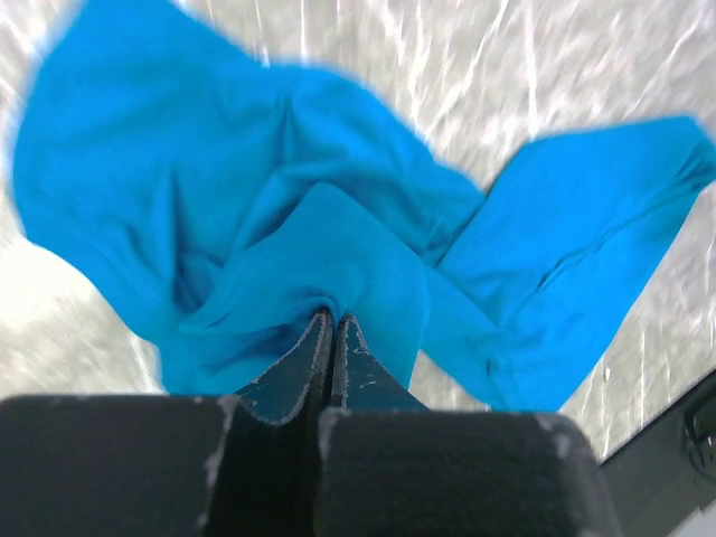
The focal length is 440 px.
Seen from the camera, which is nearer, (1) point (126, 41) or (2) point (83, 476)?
(2) point (83, 476)

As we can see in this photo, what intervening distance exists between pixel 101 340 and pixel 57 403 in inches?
9.92

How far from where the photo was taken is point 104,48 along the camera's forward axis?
0.239 meters

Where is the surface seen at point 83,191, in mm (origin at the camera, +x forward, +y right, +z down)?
(240, -151, -44)

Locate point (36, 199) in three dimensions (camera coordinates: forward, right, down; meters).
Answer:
(0.233, -0.172, -0.039)

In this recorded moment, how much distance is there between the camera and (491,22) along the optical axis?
32.9 cm

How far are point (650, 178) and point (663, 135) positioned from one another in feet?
0.141

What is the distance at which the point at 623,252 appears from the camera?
1.253ft

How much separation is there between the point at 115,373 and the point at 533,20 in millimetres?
391

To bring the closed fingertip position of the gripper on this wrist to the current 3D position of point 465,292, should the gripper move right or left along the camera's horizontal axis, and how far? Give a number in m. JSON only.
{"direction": "right", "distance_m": 0.087}

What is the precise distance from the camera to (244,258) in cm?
23.9

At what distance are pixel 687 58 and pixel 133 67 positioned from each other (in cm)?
47.1

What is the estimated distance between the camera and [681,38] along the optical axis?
1.315ft

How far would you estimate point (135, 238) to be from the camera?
9.89 inches

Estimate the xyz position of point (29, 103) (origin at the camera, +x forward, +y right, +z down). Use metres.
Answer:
(0.230, -0.173, -0.089)

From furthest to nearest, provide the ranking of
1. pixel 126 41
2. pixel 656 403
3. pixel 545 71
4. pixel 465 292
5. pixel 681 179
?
1. pixel 656 403
2. pixel 681 179
3. pixel 545 71
4. pixel 465 292
5. pixel 126 41

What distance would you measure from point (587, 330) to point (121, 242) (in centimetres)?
35.8

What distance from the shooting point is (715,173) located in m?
0.401

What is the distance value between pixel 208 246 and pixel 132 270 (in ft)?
0.143

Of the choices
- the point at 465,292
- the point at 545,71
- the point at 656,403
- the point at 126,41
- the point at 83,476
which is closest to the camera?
the point at 83,476

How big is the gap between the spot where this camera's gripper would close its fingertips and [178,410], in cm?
11.7

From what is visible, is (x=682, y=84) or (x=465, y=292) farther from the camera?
(x=682, y=84)

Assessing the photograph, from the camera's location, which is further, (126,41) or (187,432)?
(126,41)

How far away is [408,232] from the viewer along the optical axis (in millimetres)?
305

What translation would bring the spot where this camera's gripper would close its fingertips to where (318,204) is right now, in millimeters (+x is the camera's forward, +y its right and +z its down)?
(104, -16, -56)

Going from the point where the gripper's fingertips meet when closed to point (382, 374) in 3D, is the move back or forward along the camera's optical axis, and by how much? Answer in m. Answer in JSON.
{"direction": "back", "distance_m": 0.057}

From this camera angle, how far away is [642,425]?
16.34 inches
